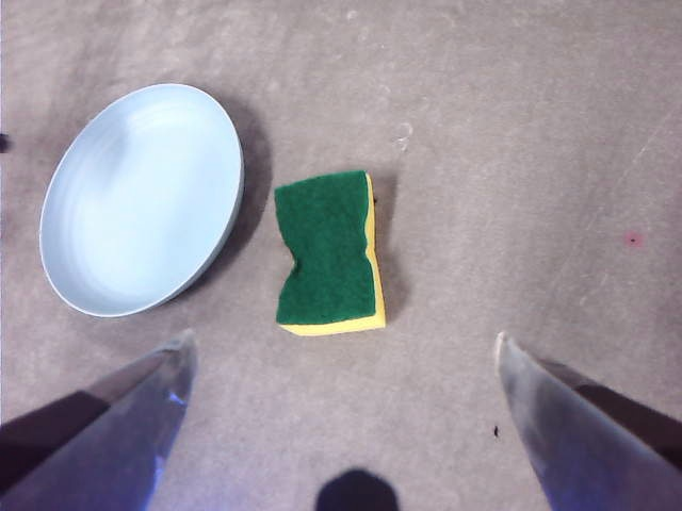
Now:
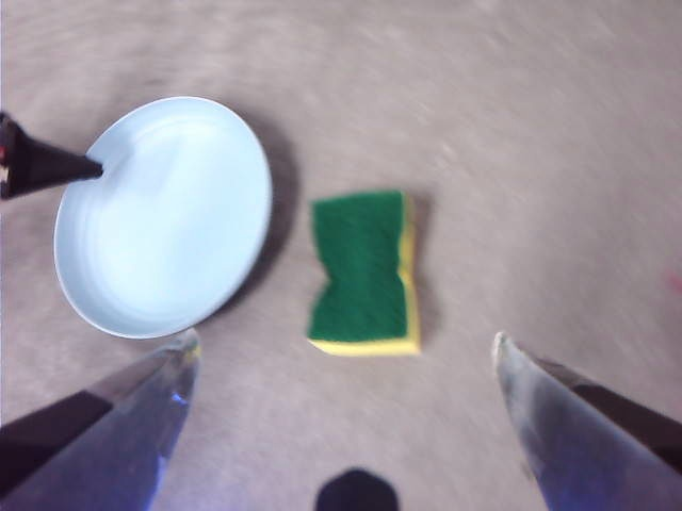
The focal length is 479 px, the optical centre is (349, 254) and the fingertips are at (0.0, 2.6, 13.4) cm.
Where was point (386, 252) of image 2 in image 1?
[351, 233]
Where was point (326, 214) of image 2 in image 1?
[291, 198]
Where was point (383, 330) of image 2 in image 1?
[350, 308]
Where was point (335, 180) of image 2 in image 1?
[298, 165]
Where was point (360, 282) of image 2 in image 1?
[326, 263]
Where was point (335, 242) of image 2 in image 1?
[300, 225]
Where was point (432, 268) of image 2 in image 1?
[396, 244]
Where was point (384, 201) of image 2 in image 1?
[347, 182]
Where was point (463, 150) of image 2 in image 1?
[423, 127]
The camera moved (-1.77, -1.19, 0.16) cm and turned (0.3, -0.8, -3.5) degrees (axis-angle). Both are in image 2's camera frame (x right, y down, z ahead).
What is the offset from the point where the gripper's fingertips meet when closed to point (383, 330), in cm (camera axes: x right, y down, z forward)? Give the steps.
In image 1: (350, 308)
Lens distortion: small
Corrected for the turn = (350, 308) rotated by (-0.3, 0.8, 3.5) degrees = (353, 311)
Parallax in x = 353 − 383 = -30 px
Pixels from centre = 353 − 349 = 4 px
Depth = (focal length × move right − pixels from centre × move ahead) / parallax = (479 × (-1.77) − 4 × 0.16) / (-30) = (-847.83 − 0.64) / (-30) = -848.47 / (-30) = 28.3 cm
Right of the camera = (x − centre x) × depth / focal length = (383 − 349) × 28.3 / 479 = 2.0 cm
Down from the camera = (y − centre y) × depth / focal length = (330 − 254) × 28.3 / 479 = 4.5 cm
Offset = (right, down, depth) − fingertips = (2.0, 4.5, 28.3) − (0.0, 2.6, 13.4) = (2.0, 1.9, 14.9) cm
If I closed now, would that point be between the fingertips? no
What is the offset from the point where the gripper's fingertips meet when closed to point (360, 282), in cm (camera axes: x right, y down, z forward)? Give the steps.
In image 1: (326, 263)
Lens distortion: small
Corrected for the turn = (326, 263) rotated by (-0.3, 0.8, 3.5) degrees = (332, 264)
Parallax in x = 332 − 360 = -28 px
Pixels from centre = 332 − 349 = -17 px
Depth = (focal length × move right − pixels from centre × move ahead) / parallax = (479 × (-1.77) − (-17) × 0.16) / (-28) = (-847.83 − (-2.72)) / (-28) = -845.11 / (-28) = 30.2 cm
Right of the camera = (x − centre x) × depth / focal length = (360 − 349) × 30.2 / 479 = 0.7 cm
Down from the camera = (y − centre y) × depth / focal length = (282 − 254) × 30.2 / 479 = 1.8 cm
Offset = (right, down, depth) − fingertips = (0.7, 1.8, 30.2) − (0.0, 2.6, 13.4) = (0.7, -0.8, 16.8) cm
If I closed now, would that point be between the fingertips? no
